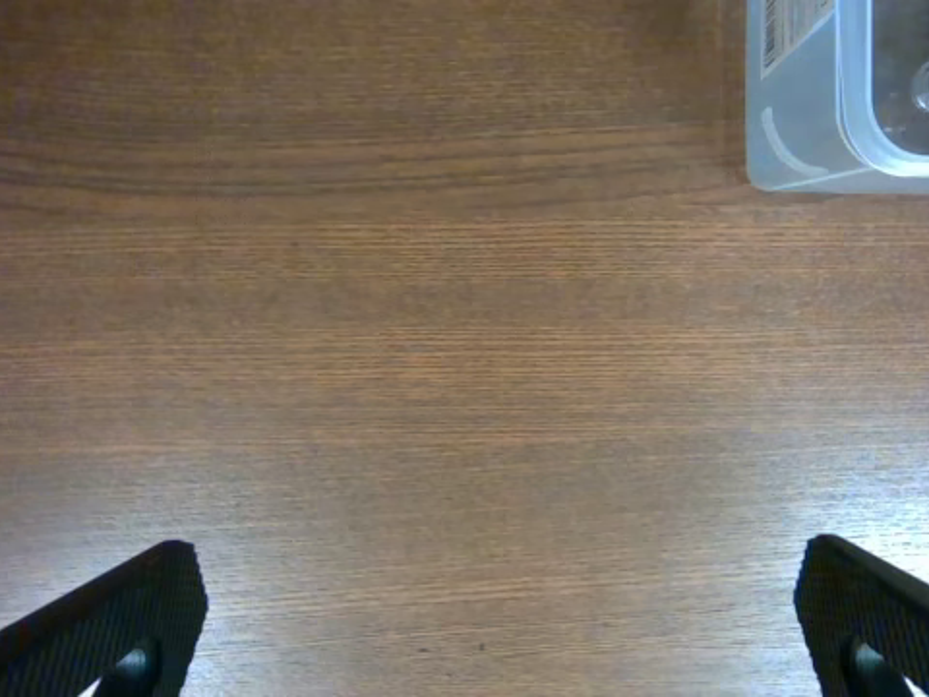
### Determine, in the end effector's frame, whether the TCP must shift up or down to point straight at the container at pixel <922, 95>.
up

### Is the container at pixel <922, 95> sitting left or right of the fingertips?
right

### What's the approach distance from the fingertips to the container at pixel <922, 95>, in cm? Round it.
22

